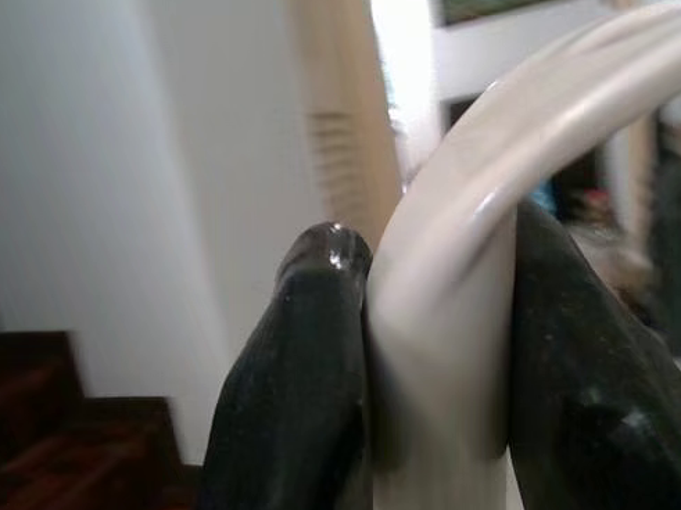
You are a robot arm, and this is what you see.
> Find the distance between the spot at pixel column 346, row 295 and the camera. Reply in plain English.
The spot at pixel column 346, row 295 is at a depth of 68 millimeters.
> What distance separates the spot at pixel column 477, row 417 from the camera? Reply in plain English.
The depth of the spot at pixel column 477, row 417 is 70 millimeters.
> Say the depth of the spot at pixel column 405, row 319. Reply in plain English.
The depth of the spot at pixel column 405, row 319 is 64 millimeters.
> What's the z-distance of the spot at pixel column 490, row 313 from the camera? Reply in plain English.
The estimated depth of the spot at pixel column 490, row 313 from the camera is 63 millimeters.
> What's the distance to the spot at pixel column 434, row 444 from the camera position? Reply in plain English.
The photo places the spot at pixel column 434, row 444 at a depth of 71 millimeters.
